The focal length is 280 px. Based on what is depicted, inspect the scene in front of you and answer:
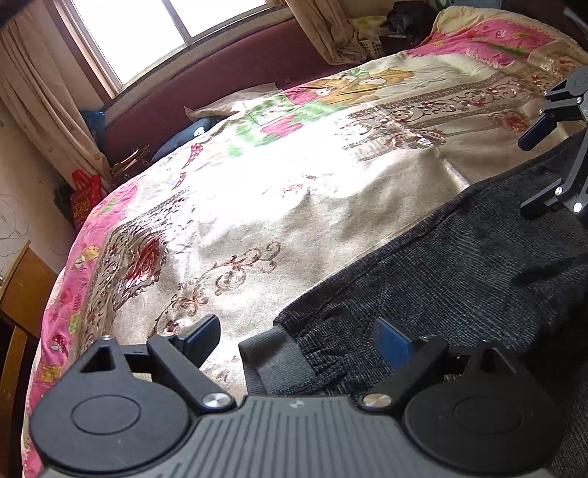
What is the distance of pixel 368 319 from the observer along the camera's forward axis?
0.736 ft

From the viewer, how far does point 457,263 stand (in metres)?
0.221

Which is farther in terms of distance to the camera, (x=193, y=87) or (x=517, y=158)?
(x=193, y=87)

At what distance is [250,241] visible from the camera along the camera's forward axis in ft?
1.116

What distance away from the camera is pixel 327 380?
0.650 ft

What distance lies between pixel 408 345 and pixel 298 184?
1.059 ft

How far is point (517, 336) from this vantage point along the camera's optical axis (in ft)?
0.505

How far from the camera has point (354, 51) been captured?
142.7cm

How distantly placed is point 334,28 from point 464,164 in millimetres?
1769

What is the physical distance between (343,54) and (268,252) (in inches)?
70.98

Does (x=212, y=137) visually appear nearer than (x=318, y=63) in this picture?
Yes

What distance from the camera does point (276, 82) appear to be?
1.516m

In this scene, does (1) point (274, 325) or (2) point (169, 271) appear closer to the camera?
(1) point (274, 325)

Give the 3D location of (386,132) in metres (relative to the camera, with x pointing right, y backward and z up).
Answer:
(0.147, -0.401, 0.199)

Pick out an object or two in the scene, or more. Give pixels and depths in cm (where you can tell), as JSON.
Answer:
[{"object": "window", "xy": [162, 25]}, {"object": "shiny beige bedspread", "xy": [294, 206], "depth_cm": 35.7}, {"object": "maroon padded headboard", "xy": [220, 85], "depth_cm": 146.3}]

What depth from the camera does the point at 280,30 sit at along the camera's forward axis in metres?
1.331

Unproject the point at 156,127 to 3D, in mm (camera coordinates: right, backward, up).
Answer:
(-932, -1500, 843)

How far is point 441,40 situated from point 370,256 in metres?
1.007
